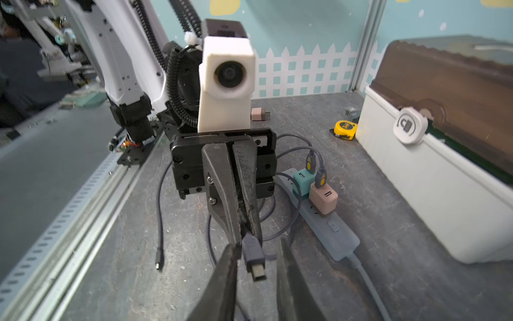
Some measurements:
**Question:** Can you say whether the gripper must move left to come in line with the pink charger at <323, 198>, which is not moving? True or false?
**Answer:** false

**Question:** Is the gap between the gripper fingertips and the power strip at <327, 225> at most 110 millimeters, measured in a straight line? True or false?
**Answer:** false

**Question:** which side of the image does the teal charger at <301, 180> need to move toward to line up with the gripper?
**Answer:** left

